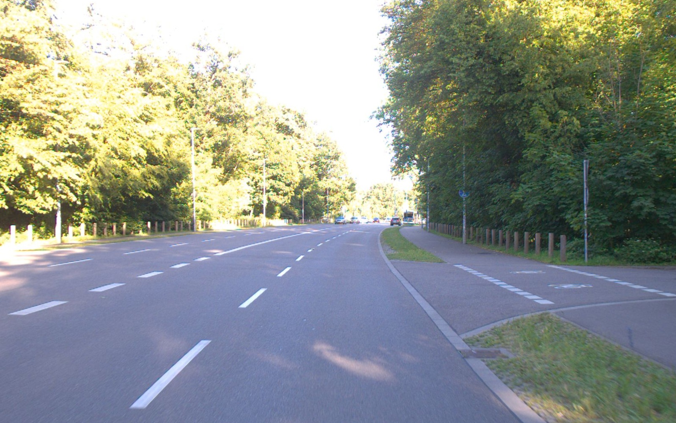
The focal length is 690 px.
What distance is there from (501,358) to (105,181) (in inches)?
1292

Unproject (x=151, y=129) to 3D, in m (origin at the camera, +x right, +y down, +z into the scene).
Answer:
(-11.36, -4.80, 41.73)

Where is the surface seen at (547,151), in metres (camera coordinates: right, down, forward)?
(7.57, -2.07, 24.86)

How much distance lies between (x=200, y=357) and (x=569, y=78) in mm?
23295

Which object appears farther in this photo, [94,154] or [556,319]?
[94,154]

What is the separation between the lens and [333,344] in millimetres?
8304

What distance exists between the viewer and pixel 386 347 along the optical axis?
322 inches

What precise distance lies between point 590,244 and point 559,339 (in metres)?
14.8

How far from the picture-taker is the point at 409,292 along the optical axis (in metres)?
14.1

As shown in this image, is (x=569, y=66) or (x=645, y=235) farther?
(x=569, y=66)

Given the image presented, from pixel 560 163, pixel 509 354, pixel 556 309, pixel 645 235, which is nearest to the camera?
pixel 509 354

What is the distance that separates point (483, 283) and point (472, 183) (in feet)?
67.8

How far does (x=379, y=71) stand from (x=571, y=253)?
5641 cm

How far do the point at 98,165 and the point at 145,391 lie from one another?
107 ft

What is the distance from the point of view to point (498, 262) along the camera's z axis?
71.0 ft

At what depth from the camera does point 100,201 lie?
129ft

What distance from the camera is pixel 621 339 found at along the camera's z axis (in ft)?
27.5

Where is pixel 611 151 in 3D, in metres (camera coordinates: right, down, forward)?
(8.80, -1.85, 22.17)

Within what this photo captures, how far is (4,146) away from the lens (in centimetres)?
3003

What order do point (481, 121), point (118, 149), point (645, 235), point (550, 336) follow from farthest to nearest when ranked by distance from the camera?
point (118, 149)
point (481, 121)
point (645, 235)
point (550, 336)

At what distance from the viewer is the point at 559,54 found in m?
27.0

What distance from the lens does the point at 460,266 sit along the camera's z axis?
66.9 feet

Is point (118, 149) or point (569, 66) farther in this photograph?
point (118, 149)
